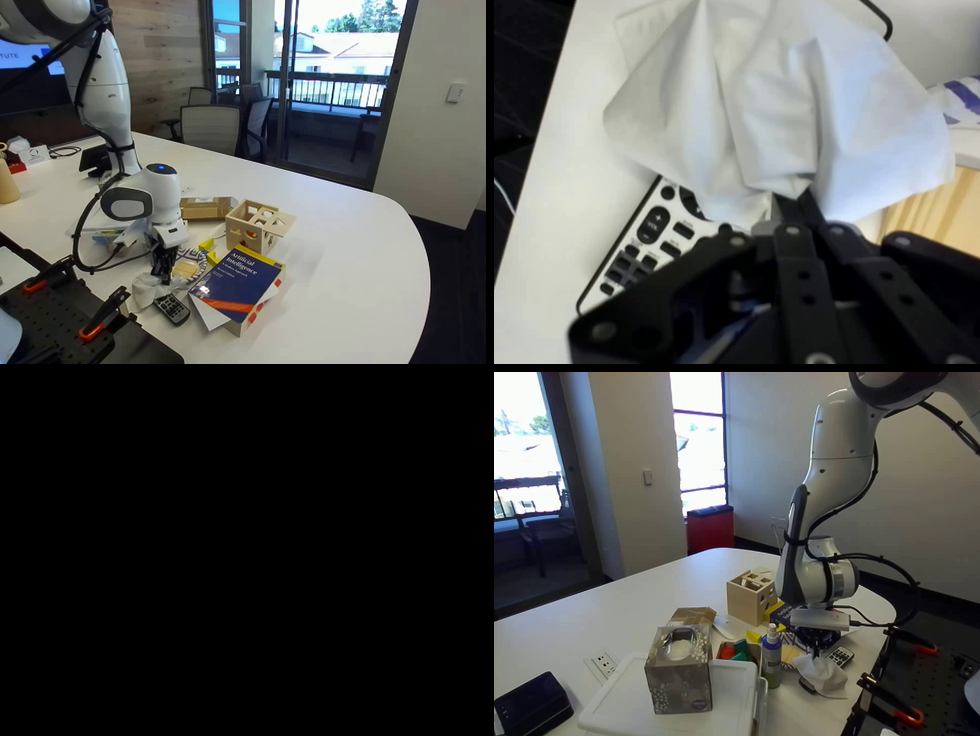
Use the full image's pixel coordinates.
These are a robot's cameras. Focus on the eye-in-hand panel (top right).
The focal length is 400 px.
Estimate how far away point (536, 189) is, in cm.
21.4
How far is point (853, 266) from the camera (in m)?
0.103
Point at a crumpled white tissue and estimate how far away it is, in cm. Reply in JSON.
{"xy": [773, 97], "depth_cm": 15.2}
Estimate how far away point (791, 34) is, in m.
0.147
